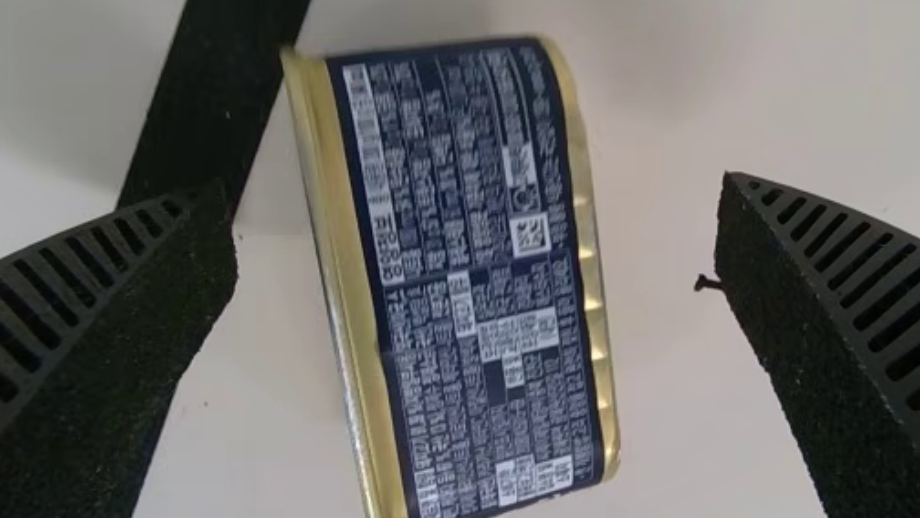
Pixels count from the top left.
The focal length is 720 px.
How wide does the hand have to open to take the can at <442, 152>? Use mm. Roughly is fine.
Approximately 48 mm.
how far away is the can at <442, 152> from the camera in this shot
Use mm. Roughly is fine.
Its depth is about 120 mm.
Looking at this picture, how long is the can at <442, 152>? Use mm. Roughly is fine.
Probably 84 mm.
